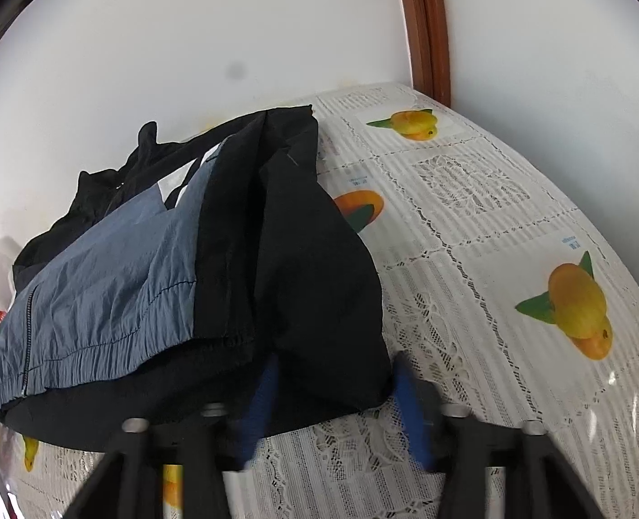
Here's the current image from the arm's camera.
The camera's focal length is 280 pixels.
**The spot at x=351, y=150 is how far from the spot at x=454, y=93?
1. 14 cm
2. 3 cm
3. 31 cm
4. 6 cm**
3. 31 cm

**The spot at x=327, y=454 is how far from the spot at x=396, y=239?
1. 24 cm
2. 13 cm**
2. 13 cm

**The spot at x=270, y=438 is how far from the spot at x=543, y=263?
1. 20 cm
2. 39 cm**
1. 20 cm

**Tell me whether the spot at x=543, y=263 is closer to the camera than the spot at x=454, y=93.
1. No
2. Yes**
2. Yes

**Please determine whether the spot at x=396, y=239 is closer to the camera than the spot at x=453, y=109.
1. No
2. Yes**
2. Yes

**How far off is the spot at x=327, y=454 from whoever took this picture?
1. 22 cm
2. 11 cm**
2. 11 cm

